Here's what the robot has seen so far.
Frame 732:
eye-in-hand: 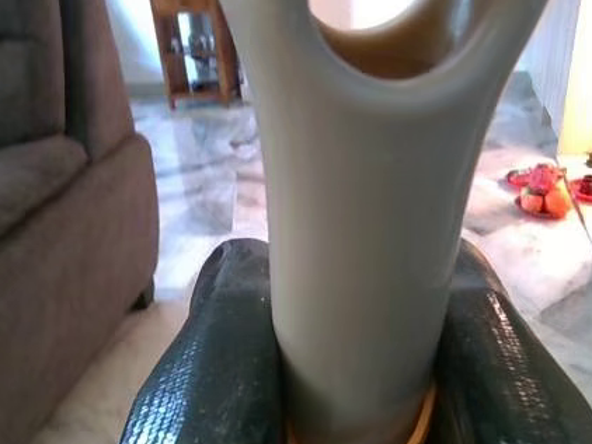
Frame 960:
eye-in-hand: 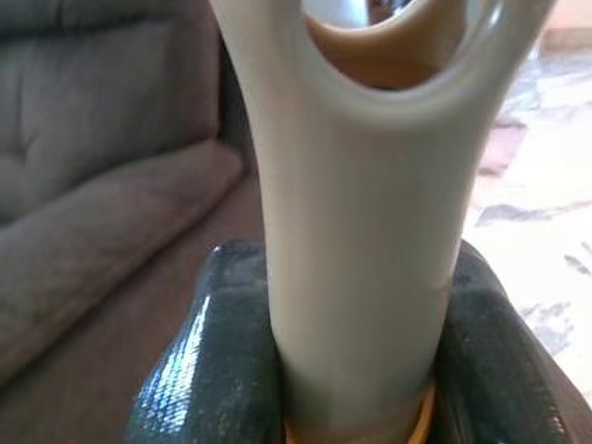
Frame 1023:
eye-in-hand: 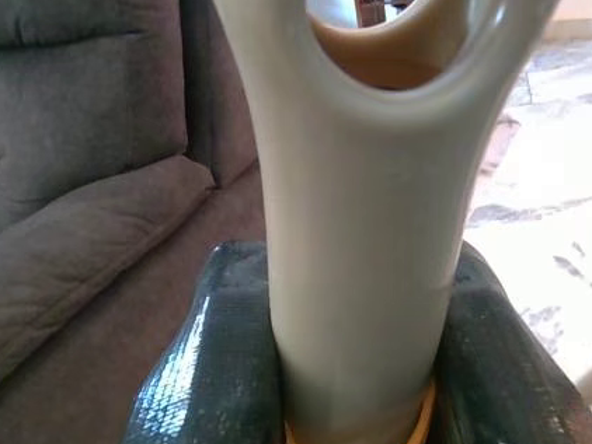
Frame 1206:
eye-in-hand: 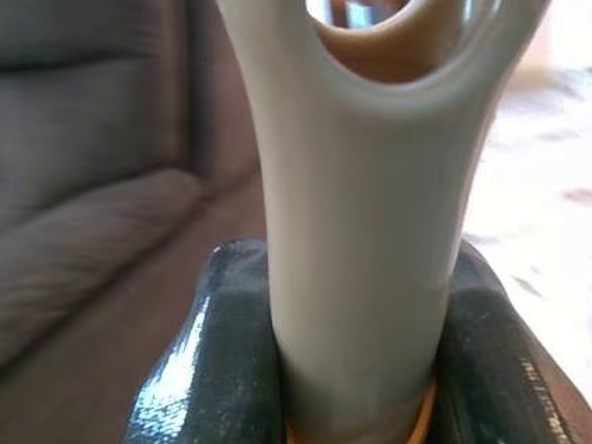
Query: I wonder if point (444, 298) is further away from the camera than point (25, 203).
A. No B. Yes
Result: A
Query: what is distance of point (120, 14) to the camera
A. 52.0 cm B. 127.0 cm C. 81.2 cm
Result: C
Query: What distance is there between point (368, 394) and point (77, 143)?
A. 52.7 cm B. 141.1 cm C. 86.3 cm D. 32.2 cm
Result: C
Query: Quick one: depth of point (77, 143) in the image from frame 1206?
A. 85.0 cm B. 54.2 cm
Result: A
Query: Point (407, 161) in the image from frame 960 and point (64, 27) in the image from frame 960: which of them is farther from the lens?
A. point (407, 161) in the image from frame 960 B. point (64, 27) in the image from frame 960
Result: B
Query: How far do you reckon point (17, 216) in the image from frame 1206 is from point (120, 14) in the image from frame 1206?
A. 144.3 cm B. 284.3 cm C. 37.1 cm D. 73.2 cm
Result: C
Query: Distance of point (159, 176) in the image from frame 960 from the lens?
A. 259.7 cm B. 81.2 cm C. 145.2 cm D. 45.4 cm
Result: B
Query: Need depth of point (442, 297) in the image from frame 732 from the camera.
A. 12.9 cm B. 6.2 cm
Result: B
